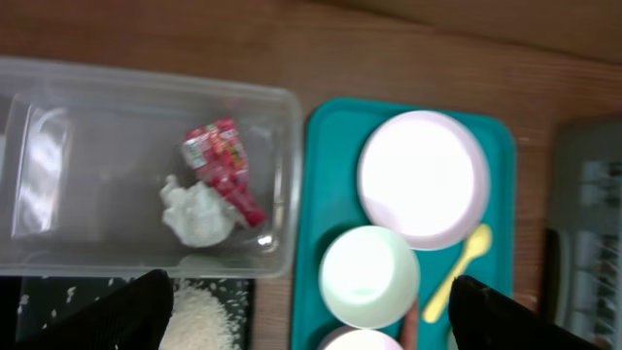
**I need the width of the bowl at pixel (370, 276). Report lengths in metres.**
0.121

